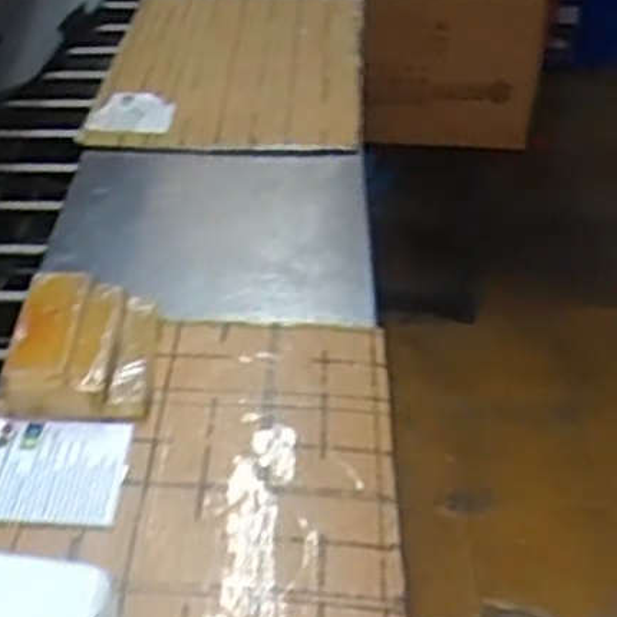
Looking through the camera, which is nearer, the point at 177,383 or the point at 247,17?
the point at 177,383

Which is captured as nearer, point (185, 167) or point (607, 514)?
point (185, 167)

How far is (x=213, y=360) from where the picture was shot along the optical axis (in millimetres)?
627

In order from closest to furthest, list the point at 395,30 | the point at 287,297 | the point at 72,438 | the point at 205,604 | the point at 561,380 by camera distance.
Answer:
the point at 205,604
the point at 72,438
the point at 287,297
the point at 395,30
the point at 561,380

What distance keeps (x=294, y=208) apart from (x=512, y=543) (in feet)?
3.053

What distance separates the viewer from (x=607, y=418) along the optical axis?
1712mm

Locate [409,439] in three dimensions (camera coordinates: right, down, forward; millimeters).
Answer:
(160, 209, 1660)

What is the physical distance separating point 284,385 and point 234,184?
250mm

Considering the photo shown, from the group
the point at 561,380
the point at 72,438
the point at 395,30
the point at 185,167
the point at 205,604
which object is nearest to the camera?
the point at 205,604

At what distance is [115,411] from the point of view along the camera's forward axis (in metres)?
0.582

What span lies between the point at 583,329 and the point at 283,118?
128.9cm

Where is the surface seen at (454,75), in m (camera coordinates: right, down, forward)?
(0.228, -0.366, 1.582)

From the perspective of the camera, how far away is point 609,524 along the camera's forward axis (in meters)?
1.575

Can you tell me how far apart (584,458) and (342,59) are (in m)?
0.918

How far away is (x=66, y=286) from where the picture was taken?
0.633 meters

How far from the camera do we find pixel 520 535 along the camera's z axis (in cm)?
155.9

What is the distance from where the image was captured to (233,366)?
0.623 meters

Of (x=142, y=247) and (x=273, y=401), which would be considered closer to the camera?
(x=273, y=401)

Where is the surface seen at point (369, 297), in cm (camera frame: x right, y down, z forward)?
(4.1, -0.8, 69.0)

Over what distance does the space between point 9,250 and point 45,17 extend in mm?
416

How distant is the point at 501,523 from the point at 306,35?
0.856 m

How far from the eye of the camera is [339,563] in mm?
513

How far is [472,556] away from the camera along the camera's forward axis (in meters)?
1.523
